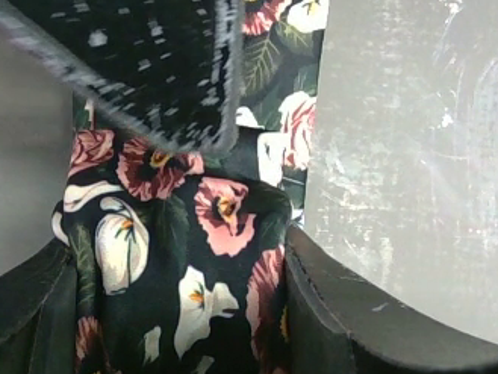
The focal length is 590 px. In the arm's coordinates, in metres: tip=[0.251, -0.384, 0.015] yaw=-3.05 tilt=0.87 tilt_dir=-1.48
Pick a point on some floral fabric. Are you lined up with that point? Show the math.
Floral fabric: pixel (174, 235)
Going straight down, the gripper lands at: (184, 222)
Error right in the picture ≈ -0.002 m
Error up in the picture ≈ 0.002 m
Picture right, in the arm's axes = (cos(yaw), sin(yaw)) = (cos(-3.05), sin(-3.05)) = (-0.996, -0.091)
Picture up, in the arm's axes = (-sin(yaw), cos(yaw)) = (0.091, -0.996)
Move = error right · picture right + error up · picture up = -0.002 · (-0.996, -0.091) + 0.002 · (0.091, -0.996) = (0.002, -0.002) m
New position = tip + move = (0.251, -0.384) + (0.002, -0.002) = (0.253, -0.386) m
Distance to move = √(0.002² + (-0.002)²) = 0.003 m
Lined up (within 0.02 m)? 0.003 < 0.02, so yes
